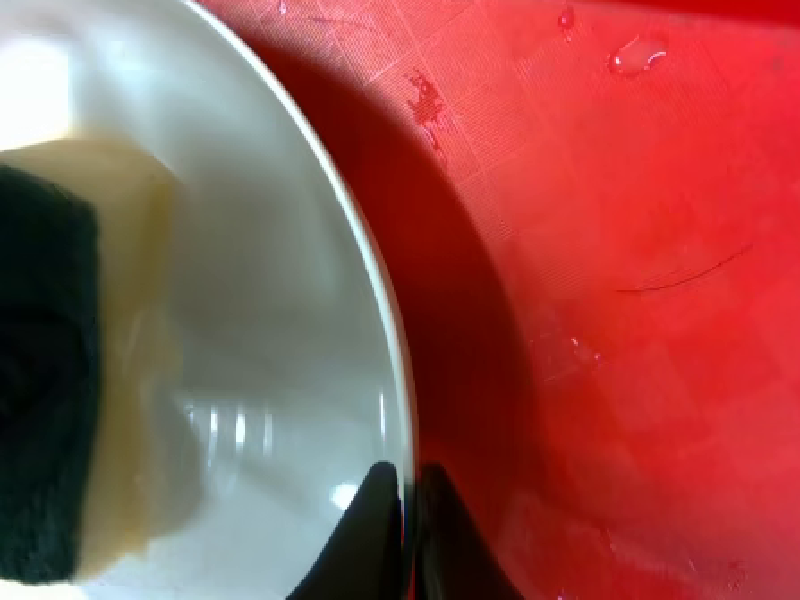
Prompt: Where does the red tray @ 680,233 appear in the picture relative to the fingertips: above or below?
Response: Above

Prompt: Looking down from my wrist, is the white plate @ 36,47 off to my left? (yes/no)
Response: Yes

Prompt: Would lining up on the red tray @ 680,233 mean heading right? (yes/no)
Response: Yes

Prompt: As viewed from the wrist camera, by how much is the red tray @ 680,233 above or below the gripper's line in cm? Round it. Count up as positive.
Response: +4

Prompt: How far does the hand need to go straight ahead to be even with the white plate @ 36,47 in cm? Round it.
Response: 6

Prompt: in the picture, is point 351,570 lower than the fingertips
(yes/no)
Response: Yes

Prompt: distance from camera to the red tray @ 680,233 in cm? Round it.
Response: 9

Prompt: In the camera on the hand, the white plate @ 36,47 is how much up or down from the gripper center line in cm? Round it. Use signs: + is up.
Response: +6

